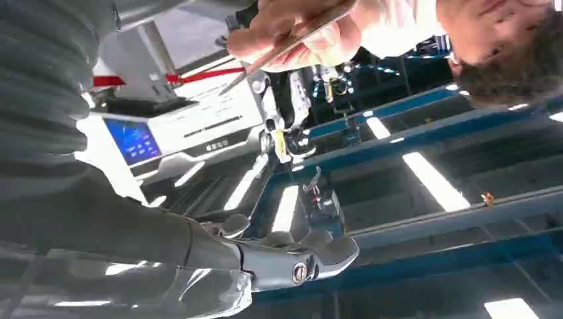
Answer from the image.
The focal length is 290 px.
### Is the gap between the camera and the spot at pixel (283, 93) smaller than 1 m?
no

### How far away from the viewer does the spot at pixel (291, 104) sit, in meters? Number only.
1.99

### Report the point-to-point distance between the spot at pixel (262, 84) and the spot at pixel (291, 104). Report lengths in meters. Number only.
0.26

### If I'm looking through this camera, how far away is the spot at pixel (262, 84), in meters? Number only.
1.83

